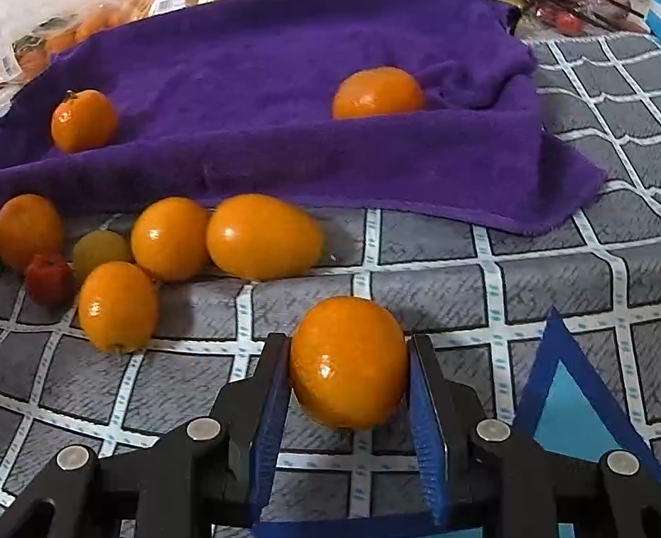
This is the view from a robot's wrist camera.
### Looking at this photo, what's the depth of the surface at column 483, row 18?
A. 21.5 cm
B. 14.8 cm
A.

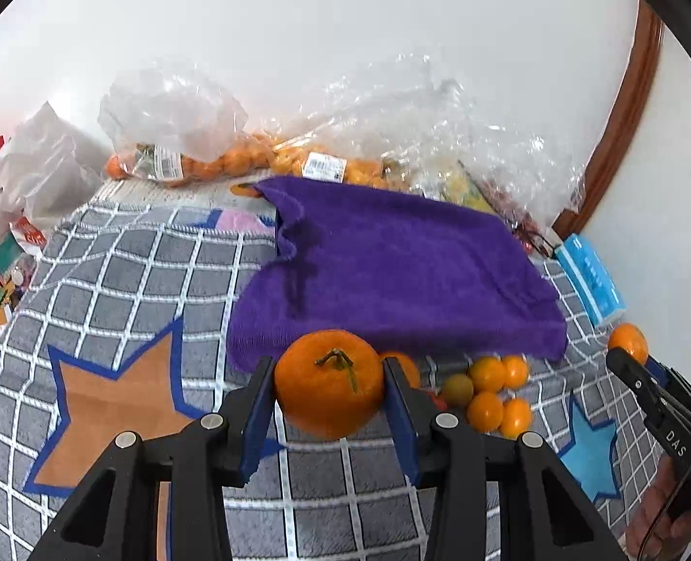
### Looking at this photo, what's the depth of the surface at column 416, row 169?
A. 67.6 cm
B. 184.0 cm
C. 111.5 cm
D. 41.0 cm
D.

